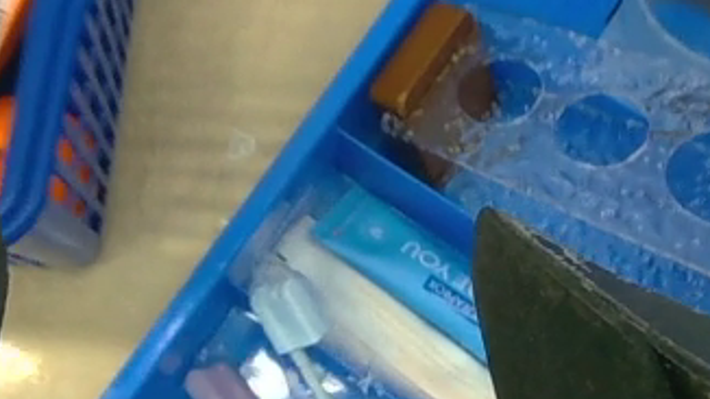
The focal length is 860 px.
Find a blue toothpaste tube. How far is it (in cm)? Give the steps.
Location: (362, 232)
Endpoints: (396, 297), (436, 243)
Apparent size = √((436 − 396)² + (297 − 243)²) = 67 px
Physical size ≈ 3.3 cm
Distance from the camera = focal length × physical size ÷ apparent size = 860 × 3.3 ÷ 67 = 42.4 cm
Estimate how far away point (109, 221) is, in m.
0.44
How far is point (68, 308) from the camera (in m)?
0.43
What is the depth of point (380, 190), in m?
0.41
